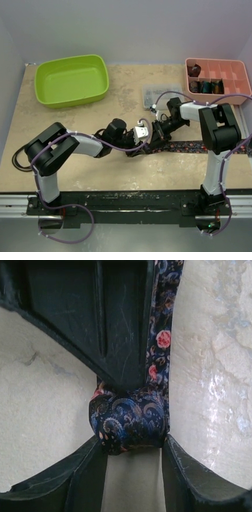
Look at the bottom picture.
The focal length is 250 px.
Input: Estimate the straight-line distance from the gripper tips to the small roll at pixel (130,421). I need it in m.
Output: 0.024 metres.
